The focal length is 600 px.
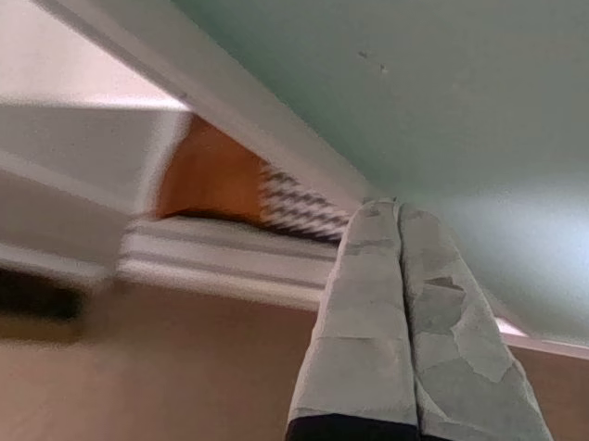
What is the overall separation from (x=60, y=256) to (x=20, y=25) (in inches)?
18.39

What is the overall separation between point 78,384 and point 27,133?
1.578 ft

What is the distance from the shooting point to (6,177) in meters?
0.80

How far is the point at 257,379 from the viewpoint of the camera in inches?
36.50

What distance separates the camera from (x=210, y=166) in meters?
0.81

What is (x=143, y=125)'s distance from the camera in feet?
3.18

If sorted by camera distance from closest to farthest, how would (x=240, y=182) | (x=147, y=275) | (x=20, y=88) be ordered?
(x=20, y=88) → (x=240, y=182) → (x=147, y=275)

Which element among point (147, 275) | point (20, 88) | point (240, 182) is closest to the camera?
point (20, 88)

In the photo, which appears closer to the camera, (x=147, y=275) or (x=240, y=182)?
(x=240, y=182)

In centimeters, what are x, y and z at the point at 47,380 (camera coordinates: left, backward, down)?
(44.0, -108.9, 28.7)

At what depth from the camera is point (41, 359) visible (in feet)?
3.63

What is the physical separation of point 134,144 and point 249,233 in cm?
23.3

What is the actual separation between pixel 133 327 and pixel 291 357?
0.30m

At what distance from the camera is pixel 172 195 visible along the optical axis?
848mm

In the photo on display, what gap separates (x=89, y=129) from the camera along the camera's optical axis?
0.88 m

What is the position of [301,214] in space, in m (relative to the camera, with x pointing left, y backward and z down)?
(-0.011, -0.759, -0.007)

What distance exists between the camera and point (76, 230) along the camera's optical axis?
35.70 inches

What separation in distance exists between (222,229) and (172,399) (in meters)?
0.30

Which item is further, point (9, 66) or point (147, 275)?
point (147, 275)

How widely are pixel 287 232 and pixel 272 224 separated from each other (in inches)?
1.03

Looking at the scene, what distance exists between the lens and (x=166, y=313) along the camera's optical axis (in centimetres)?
102.4

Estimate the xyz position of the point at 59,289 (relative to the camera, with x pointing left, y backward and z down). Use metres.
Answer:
(0.416, -1.092, 0.124)

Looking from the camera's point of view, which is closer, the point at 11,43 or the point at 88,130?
the point at 11,43
